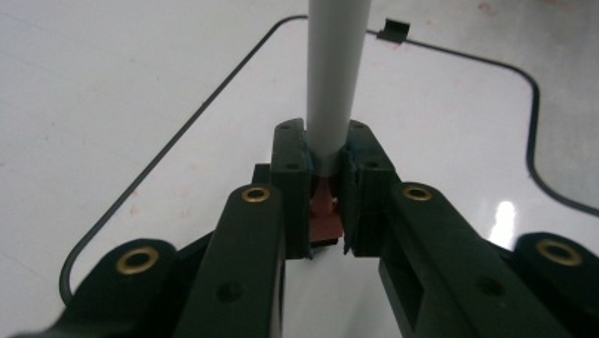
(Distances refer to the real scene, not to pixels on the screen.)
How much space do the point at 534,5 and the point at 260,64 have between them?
7.96 inches

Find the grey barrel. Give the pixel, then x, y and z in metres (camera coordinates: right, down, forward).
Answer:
[337,71], at (0.009, -0.023, 0.075)

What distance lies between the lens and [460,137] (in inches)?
6.21

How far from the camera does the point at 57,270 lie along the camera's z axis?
0.425 feet

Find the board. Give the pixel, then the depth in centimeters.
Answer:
[435, 123], 16.3 centimeters

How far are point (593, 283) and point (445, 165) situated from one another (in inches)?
4.05

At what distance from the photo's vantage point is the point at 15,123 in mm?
176

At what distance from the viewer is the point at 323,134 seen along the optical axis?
90mm

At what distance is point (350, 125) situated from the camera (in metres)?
0.11

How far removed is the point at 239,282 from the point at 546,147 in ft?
0.56

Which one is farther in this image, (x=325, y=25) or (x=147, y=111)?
(x=147, y=111)

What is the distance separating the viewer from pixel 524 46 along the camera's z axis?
20.0 centimetres

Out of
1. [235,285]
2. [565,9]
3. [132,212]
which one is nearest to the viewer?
[235,285]

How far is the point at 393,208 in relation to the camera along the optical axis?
2.82 inches

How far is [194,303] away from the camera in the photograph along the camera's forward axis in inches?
1.83

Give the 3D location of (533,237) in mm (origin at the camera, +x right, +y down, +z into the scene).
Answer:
(44, 13, 60)

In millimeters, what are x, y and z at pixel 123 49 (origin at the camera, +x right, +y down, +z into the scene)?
(-116, -79, 212)

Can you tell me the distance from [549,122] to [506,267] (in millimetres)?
153

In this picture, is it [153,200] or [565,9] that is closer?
[153,200]
